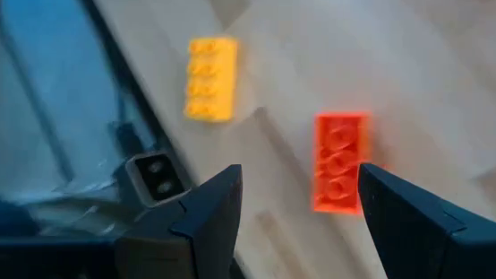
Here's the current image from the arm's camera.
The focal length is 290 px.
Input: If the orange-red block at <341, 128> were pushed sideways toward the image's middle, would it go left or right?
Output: left
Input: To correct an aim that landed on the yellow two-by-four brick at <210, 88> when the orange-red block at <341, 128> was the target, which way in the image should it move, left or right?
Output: right
